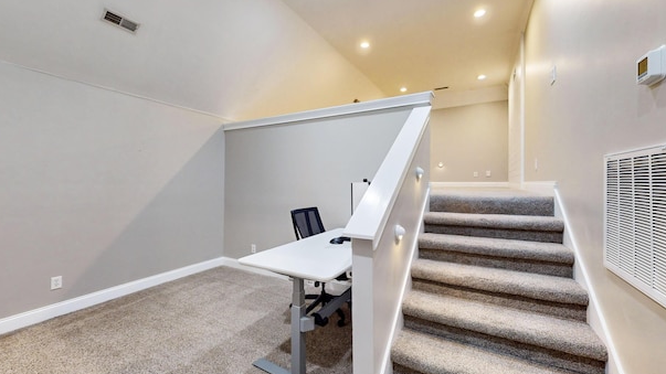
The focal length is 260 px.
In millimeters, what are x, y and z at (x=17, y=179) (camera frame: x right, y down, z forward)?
(-2685, -68, 2350)

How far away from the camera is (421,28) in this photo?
3.77 meters

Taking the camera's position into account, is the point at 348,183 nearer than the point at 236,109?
Yes

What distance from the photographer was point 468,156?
6577 mm

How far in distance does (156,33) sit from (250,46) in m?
1.01

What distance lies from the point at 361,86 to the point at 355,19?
6.95 feet

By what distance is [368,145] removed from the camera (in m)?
2.88

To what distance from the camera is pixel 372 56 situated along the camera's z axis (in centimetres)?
473

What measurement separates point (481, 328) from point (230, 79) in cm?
367

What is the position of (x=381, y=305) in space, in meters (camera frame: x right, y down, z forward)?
(0.27, 0.65, 1.46)

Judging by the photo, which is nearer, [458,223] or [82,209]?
[458,223]

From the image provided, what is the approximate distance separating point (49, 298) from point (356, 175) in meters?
3.11

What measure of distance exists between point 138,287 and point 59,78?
2241mm

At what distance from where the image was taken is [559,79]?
2136 mm

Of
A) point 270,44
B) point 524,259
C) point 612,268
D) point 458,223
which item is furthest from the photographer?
point 270,44

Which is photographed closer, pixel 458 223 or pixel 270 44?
pixel 458 223

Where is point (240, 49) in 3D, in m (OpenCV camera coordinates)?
(-1.12, -1.69, 3.25)

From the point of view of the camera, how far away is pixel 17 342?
2.16 metres

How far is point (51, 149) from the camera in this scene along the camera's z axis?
2508mm

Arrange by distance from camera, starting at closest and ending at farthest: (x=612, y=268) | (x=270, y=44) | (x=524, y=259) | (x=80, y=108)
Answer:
(x=612, y=268) < (x=524, y=259) < (x=80, y=108) < (x=270, y=44)

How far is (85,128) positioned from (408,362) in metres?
3.49

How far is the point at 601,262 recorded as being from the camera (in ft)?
4.54

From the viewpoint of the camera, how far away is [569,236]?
1.82 meters
